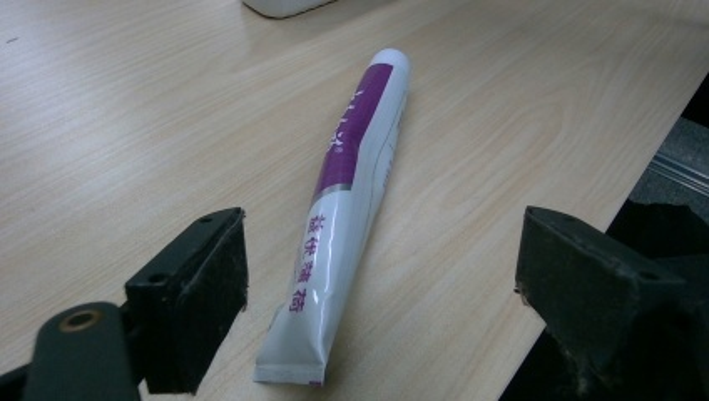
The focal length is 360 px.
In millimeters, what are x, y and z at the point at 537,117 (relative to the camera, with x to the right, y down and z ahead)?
(119, -53, 232)

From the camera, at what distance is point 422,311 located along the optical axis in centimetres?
14.9

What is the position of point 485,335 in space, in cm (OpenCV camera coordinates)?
(5.3, 5.4, 14.3)

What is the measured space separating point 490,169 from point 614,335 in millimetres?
146

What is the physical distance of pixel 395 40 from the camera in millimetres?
286

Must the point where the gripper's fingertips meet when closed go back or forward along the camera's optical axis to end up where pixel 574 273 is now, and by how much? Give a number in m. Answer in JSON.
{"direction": "back", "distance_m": 0.038}

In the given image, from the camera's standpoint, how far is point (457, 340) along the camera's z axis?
0.141 meters

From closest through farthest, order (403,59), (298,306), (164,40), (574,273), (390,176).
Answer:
1. (574,273)
2. (298,306)
3. (390,176)
4. (403,59)
5. (164,40)

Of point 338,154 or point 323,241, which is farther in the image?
point 338,154

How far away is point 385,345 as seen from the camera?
5.48 inches

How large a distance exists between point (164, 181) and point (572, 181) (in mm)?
220

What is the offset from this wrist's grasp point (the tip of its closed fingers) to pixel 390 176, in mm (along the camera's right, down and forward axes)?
(10, -19, 84)

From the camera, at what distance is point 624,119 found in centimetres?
23.5

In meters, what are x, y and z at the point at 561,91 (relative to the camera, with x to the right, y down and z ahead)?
(0.146, -0.076, 0.251)

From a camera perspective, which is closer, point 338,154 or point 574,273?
point 574,273

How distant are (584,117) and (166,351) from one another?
0.863 feet

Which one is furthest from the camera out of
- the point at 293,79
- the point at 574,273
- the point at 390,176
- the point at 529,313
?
the point at 293,79

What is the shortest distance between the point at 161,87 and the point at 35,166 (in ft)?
0.279

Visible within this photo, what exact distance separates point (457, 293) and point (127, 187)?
0.170 meters

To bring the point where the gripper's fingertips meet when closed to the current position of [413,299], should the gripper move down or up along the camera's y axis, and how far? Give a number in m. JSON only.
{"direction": "down", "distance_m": 0.035}

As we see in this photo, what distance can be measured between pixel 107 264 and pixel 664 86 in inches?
14.46

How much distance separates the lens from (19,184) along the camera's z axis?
0.604 ft

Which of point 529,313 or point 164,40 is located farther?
point 164,40

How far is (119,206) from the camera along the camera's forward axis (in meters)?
0.178

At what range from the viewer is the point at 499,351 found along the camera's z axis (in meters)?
0.140

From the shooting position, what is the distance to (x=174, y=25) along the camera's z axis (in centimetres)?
29.2

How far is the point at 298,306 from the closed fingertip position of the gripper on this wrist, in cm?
4.3
